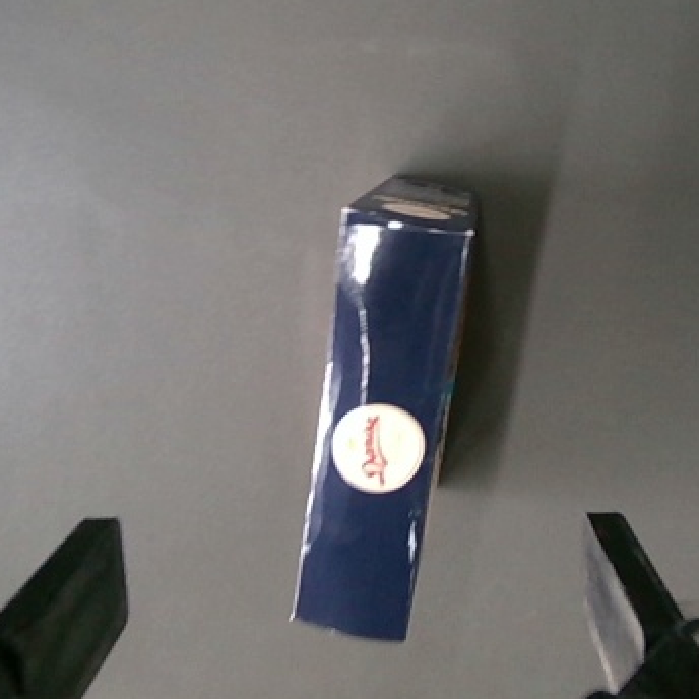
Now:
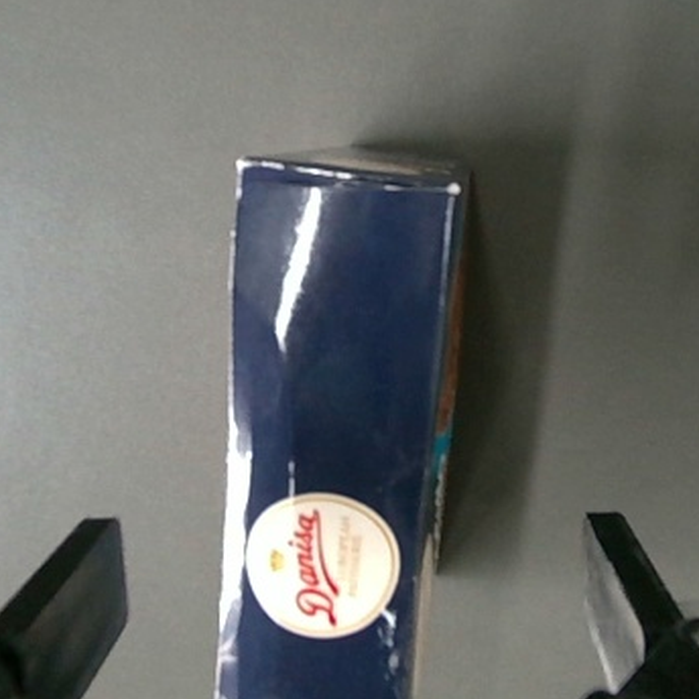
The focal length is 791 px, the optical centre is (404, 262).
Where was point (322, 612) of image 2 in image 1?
[376, 475]
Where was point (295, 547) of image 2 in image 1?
[364, 436]
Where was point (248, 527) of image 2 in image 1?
[335, 424]
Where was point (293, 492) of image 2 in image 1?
[364, 402]
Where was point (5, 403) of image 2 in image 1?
[127, 346]
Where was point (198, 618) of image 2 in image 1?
[259, 510]
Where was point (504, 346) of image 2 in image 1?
[495, 324]
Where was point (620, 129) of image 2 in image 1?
[587, 175]
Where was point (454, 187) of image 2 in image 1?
[470, 237]
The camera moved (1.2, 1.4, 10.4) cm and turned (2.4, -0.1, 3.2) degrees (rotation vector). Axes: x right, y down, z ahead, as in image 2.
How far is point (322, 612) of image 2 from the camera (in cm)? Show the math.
Match in image 1: (376, 475)
Lens distortion: small
With the camera's turn undone = (376, 475) rotated by (-2.4, 0.1, -3.2) degrees = (390, 512)
Disparity in y = 512 - 612 = -100 px
Pixels from centre = 512 - 262 = 250 px
Depth = (focal length * move down - pixels from centre * move ahead) / disparity = (791 * 1.4 - 250 * 10.4) / (-100) = (1107.4 - 2600) / (-100) = -1492.6 / (-100) = 14.9 cm
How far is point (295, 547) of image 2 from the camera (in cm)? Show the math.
Match in image 1: (364, 436)
Lens distortion: small
With the camera's turn undone = (364, 436) rotated by (-2.4, 0.1, -3.2) degrees = (376, 473)
Disparity in x = 376 - 295 = 81 px
Pixels from centre = 376 - 404 = -28 px
Depth = (focal length * move right - pixels from centre * move ahead) / disparity = (791 * 1.2 - (-28) * 10.4) / 81 = (949.2 - (-291.2)) / 81 = 1240.4 / 81 = 15.3 cm
